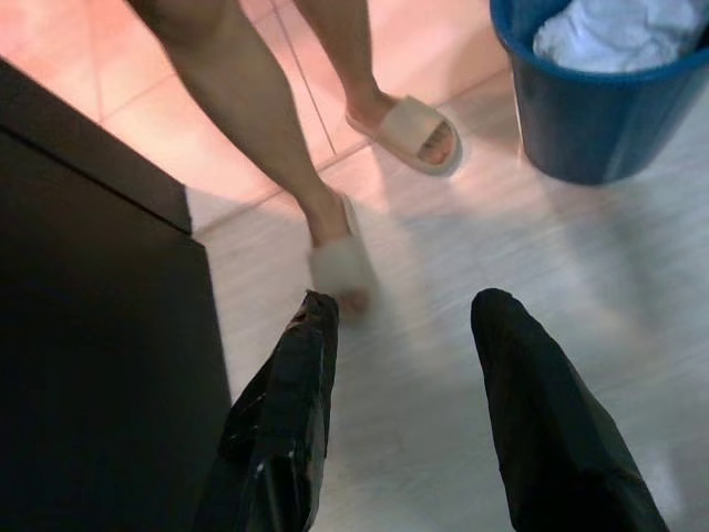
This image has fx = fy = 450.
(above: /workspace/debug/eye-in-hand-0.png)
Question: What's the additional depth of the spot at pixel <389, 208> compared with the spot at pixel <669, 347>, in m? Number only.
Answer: 0.224

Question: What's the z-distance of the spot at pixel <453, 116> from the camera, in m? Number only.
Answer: 0.848

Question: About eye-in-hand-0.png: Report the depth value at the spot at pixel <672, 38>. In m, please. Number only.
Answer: 0.601

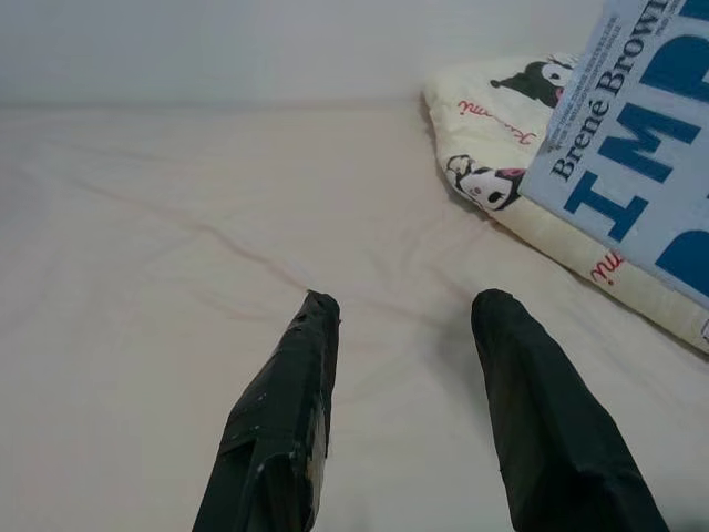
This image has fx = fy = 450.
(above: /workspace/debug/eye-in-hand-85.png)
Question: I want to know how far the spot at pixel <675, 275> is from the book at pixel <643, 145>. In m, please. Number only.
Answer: 0.062

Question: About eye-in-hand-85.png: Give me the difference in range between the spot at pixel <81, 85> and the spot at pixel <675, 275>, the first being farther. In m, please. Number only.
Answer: 0.717

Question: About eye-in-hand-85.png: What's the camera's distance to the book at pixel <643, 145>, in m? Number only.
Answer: 0.208

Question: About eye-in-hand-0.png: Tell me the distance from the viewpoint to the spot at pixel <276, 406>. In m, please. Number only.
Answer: 0.067

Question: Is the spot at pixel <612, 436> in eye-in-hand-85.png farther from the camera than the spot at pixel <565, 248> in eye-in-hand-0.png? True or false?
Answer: false

